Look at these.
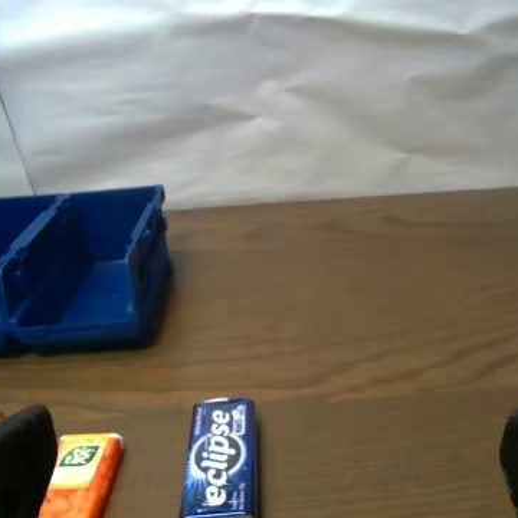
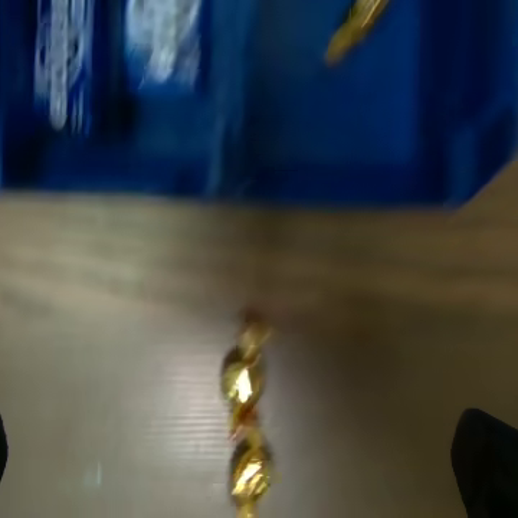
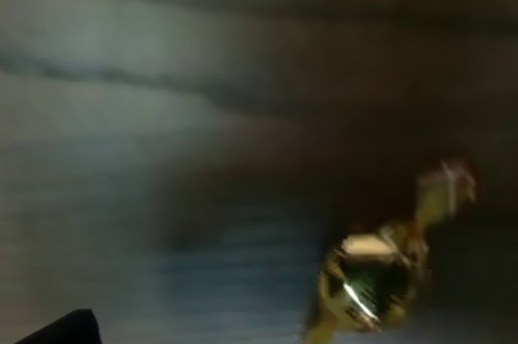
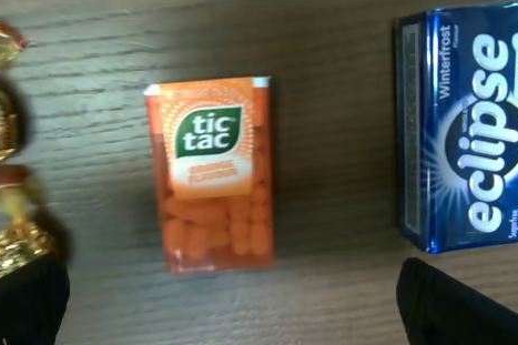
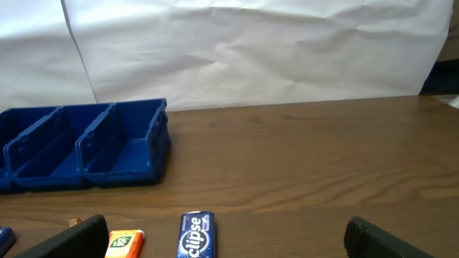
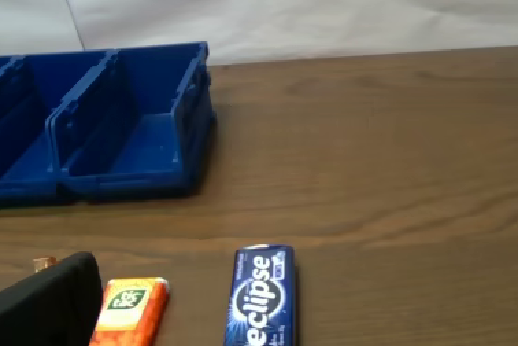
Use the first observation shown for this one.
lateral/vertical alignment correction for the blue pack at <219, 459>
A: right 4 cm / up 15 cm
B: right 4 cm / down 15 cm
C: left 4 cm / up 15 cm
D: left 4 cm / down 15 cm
D: left 4 cm / down 15 cm

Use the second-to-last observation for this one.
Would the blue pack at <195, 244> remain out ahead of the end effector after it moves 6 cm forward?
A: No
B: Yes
B: Yes

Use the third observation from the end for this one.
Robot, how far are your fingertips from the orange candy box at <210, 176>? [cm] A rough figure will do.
3 cm

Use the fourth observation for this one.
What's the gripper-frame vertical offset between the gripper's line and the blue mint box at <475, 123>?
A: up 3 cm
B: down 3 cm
A: up 3 cm

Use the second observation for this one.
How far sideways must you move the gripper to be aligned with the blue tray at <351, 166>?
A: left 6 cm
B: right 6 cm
B: right 6 cm

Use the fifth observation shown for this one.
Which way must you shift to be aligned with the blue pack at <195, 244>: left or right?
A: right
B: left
B: left

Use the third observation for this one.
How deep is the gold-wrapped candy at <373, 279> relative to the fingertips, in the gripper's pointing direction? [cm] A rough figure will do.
1 cm

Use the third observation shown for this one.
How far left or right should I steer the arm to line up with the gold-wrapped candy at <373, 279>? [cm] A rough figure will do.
right 1 cm

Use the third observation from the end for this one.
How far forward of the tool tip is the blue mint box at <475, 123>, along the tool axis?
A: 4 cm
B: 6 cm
A: 4 cm

